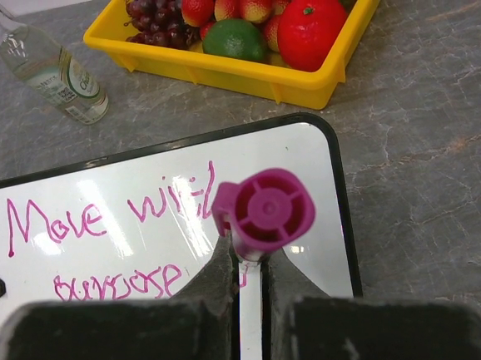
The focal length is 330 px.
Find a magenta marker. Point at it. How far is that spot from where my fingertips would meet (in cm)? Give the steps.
Where the fingertips would meet: pixel (251, 239), depth: about 14.9 cm
Magenta marker: pixel (268, 209), depth: about 6.0 cm
Forward = object depth - fingertip depth = 6.0 - 14.9 = -8.9 cm
Right of the fingertips: about 0.4 cm
Down from the fingertips: about -1.6 cm
Total distance = sqrt(forward^2 + right^2 + down^2) = sqrt((-8.9)^2 + 0.4^2 + (-1.6)^2) = 9.1 cm
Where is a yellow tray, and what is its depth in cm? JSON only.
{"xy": [275, 82], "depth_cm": 33.3}
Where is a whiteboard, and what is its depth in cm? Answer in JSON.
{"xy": [118, 228], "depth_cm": 21.9}
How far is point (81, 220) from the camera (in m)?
0.224
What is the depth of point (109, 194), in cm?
21.5
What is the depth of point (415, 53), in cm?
35.0
